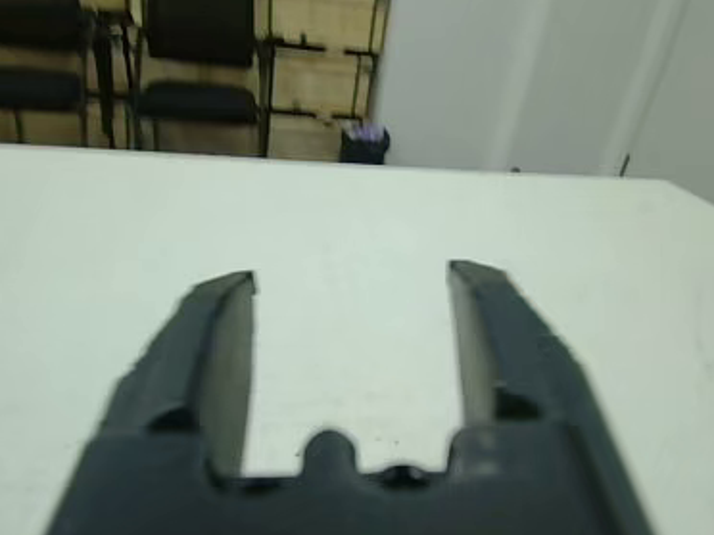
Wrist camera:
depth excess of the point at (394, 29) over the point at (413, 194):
76.5 inches
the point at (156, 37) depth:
89.7 inches
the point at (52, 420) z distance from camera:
9.3 inches
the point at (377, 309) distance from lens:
14.2 inches
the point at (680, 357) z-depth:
14.5 inches
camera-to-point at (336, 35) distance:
100.9 inches
